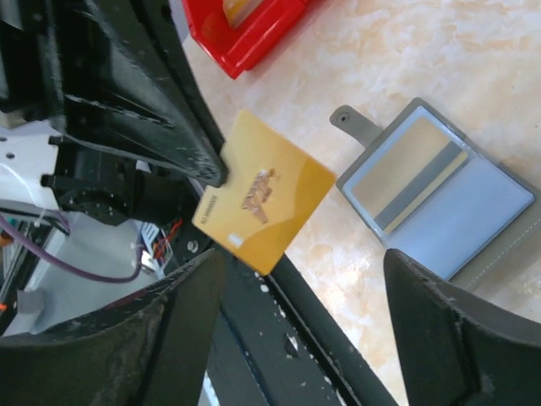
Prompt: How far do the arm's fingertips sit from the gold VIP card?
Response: 5.0 centimeters.

